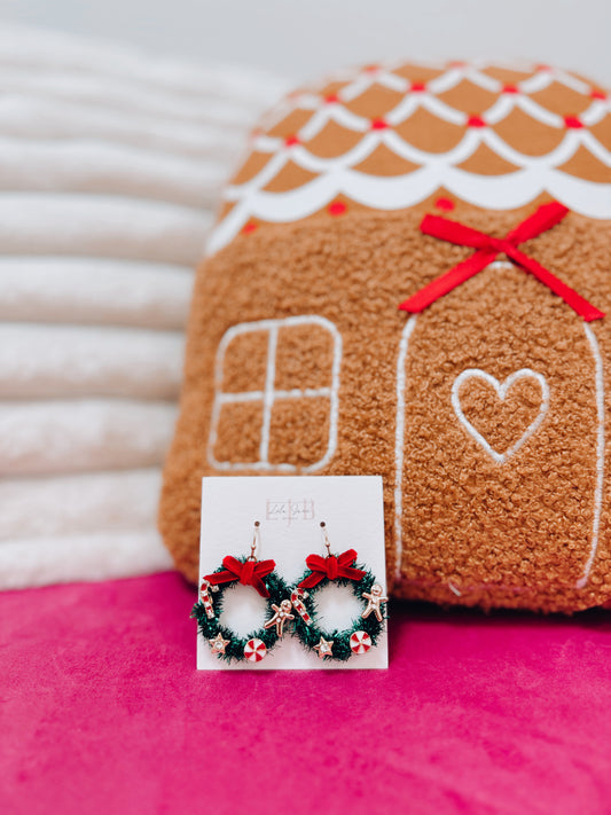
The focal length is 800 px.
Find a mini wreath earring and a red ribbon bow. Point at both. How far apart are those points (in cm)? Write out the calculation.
Mini wreath earring: at (361, 592), depth ≈ 37.2 cm
Red ribbon bow: at (491, 253), depth ≈ 40.1 cm
Gap in the image plane ≈ 17.6 cm
Depth gap = 40.1 - 37.2 = 2.9 cm
Straight-line distance = sqrt(gap in the image plane^2 + depth gap^2) = sqrt(17.6^2 + 2.9^2) = 17.8 cm
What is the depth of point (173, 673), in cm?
36.9
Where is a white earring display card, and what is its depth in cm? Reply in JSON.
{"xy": [291, 574], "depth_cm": 37.7}
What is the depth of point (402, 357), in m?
0.394
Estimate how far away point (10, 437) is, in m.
0.485
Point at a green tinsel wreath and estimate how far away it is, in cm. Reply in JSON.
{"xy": [227, 633], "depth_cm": 36.9}
